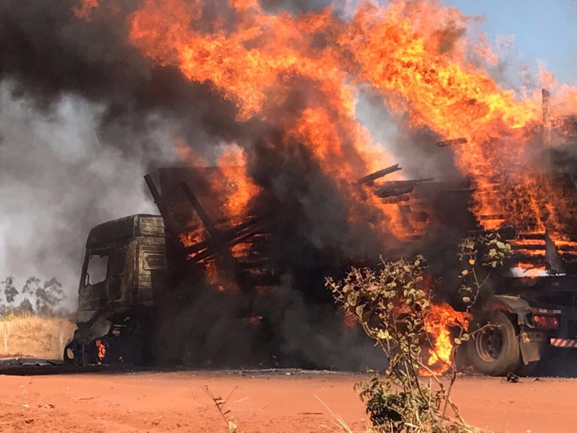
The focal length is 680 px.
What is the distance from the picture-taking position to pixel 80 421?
6887 millimetres

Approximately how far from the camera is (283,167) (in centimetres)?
1723

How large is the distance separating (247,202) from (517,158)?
23.5 feet

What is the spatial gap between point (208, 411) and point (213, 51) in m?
11.7

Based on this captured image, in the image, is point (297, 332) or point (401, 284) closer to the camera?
point (401, 284)

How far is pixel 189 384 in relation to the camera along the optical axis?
10805mm

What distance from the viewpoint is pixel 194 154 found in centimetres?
1995

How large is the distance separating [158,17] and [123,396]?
36.8ft

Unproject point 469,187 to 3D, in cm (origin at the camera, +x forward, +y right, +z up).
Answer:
(1447, 385, 61)

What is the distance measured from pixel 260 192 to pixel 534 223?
7.09 meters

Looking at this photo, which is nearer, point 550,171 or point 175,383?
point 175,383

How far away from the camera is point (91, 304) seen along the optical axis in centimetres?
2059

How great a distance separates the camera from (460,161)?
49.1ft

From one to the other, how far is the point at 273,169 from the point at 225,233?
217cm

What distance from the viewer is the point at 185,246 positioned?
18875mm

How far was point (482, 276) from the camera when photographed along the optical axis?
13438 millimetres

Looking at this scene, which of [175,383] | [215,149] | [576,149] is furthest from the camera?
[215,149]

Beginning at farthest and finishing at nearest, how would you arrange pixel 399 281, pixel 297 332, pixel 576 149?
pixel 297 332
pixel 576 149
pixel 399 281

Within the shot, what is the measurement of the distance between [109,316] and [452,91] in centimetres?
1139

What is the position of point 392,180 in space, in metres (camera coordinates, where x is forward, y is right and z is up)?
(16.27, 2.49, 0.87)

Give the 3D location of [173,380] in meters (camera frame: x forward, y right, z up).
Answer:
(11.98, -2.02, -2.88)

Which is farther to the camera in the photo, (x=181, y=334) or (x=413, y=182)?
(x=181, y=334)

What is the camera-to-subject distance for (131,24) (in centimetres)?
1712
